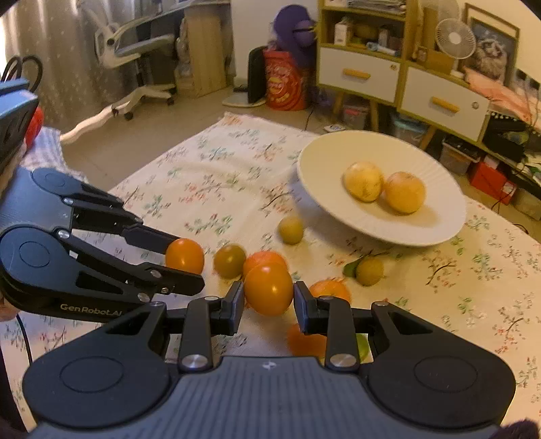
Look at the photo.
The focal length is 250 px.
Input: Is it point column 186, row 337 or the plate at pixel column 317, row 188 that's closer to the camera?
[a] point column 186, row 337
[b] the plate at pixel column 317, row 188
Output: a
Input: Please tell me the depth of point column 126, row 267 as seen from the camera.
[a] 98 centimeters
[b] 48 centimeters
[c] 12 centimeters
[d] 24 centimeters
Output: c
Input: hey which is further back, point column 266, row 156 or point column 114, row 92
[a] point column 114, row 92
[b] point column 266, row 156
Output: a
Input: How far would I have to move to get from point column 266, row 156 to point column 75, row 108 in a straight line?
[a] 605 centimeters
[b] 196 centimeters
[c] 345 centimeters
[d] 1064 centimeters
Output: b
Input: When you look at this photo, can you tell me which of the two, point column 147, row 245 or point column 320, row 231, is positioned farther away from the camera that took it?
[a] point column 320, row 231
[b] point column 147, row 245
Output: a
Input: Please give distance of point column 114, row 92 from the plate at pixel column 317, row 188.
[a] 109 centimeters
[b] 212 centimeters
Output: b
